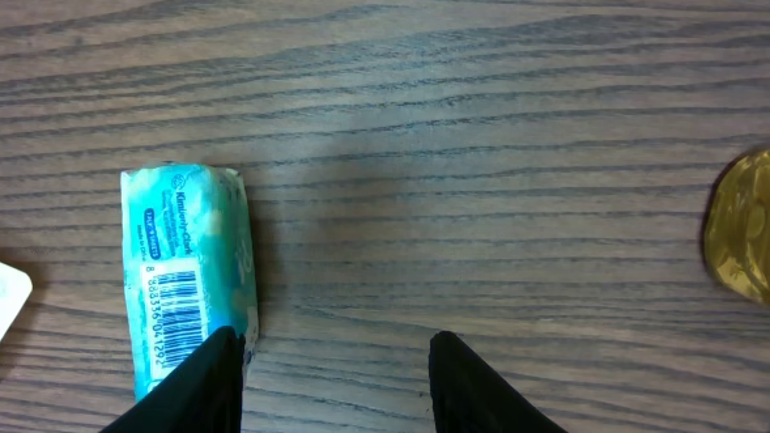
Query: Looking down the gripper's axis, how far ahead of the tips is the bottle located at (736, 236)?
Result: 5.9 cm
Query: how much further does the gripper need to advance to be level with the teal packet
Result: 3.0 cm
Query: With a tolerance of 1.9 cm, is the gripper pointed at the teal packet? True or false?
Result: false
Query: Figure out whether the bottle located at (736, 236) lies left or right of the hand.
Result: right
